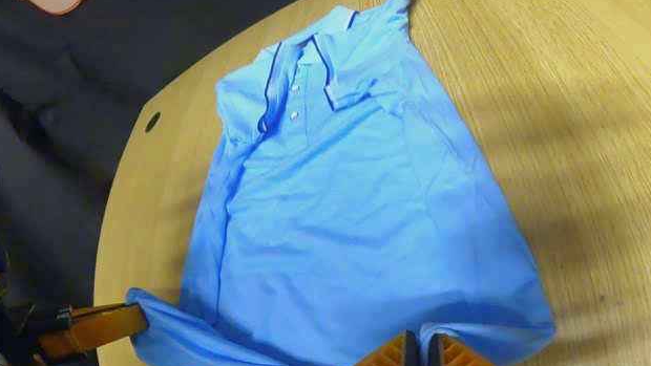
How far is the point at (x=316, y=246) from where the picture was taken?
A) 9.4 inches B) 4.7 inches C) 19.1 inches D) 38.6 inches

A

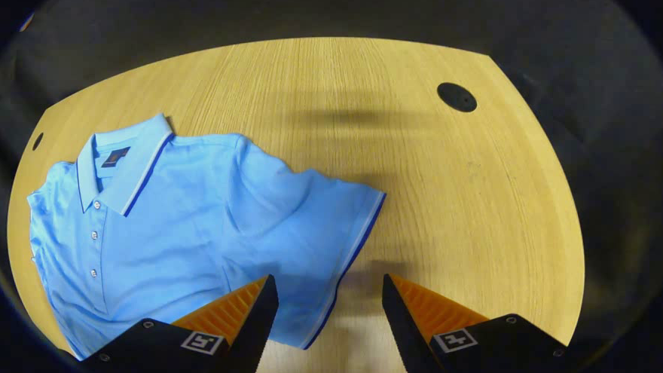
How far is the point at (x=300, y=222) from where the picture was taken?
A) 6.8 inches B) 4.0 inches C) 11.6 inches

A

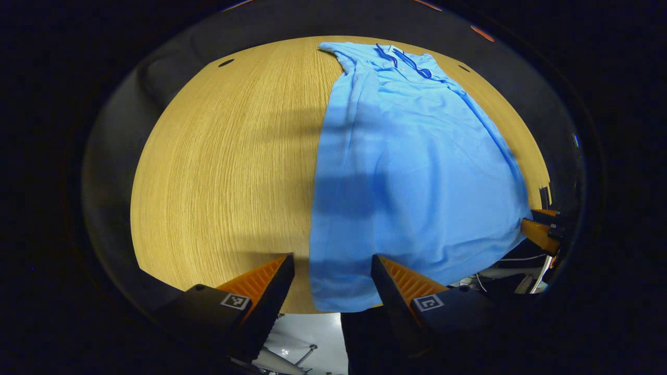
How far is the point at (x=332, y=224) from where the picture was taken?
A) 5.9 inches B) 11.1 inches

A

